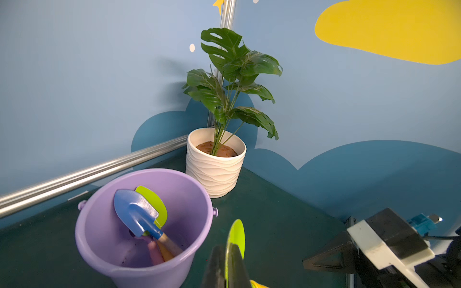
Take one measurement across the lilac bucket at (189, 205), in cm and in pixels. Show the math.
True size ≈ 18.6 cm
Edges: (88, 199), (195, 252)
Apparent size = √((195 − 88)² + (252 − 199)²) = 119 px
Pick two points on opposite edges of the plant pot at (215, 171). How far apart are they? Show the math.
True size ≈ 17.5 cm
Edges: (186, 154), (239, 171)
Apparent size = √((239 − 186)² + (171 − 154)²) = 56 px
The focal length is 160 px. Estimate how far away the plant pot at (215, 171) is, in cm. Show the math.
Distance = focal length × true size / apparent size = 160 × 17.5 / 56 = 50.0 cm
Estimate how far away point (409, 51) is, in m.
0.428
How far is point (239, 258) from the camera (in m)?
0.079
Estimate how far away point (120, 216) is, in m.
0.306
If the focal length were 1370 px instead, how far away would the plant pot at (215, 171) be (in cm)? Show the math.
Distance = focal length × true size / apparent size = 1370 × 17.5 / 56 = 428.1 cm
